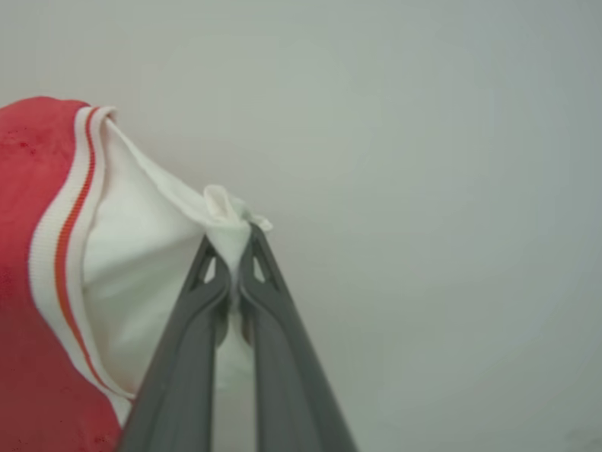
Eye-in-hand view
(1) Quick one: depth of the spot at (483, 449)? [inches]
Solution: 14.8 inches
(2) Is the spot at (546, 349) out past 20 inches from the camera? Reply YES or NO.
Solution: NO
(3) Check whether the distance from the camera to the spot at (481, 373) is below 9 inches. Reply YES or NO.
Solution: NO
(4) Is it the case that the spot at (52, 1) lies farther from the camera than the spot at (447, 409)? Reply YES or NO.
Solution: NO
